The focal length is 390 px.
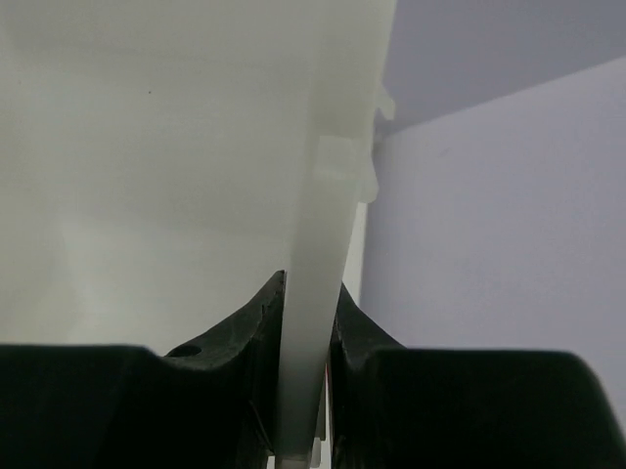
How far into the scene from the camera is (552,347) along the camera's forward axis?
400 mm

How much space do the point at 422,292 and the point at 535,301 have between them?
0.459 feet

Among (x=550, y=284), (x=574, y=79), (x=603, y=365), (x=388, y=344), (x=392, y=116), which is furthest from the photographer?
(x=392, y=116)

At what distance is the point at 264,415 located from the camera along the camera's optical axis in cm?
8.4

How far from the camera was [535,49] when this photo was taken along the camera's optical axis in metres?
0.428

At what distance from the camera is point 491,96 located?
0.514 meters

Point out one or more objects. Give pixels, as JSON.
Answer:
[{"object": "bin", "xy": [328, 210]}]

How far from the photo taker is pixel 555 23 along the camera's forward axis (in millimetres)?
394

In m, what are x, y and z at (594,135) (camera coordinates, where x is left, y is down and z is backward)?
(-0.303, -0.108, -0.422)

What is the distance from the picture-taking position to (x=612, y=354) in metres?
0.364

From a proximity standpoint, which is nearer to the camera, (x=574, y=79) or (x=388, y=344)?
(x=388, y=344)

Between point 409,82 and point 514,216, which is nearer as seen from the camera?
point 514,216

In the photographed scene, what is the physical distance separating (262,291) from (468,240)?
0.426 metres

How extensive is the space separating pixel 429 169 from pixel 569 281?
0.780ft

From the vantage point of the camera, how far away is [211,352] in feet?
0.243

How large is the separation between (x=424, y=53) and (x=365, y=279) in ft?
1.050

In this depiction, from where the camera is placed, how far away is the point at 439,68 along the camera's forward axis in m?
0.479

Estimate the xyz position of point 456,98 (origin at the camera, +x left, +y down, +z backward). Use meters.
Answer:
(-0.187, -0.186, -0.529)
